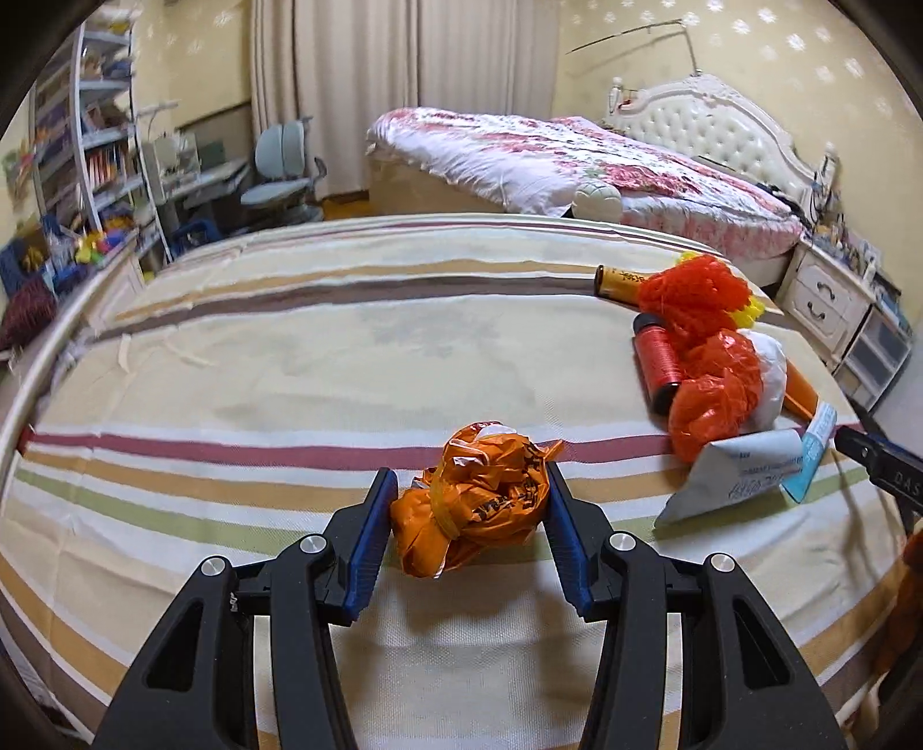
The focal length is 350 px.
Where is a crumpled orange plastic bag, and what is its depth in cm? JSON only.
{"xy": [475, 507], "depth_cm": 9.5}
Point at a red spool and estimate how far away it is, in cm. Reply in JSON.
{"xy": [657, 364], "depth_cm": 16.7}
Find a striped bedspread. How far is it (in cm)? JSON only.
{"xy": [287, 356], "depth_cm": 19.1}
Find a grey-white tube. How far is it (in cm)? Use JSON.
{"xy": [743, 472], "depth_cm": 10.8}
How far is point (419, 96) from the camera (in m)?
1.975
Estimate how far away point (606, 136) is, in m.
1.714
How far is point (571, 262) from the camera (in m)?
0.282
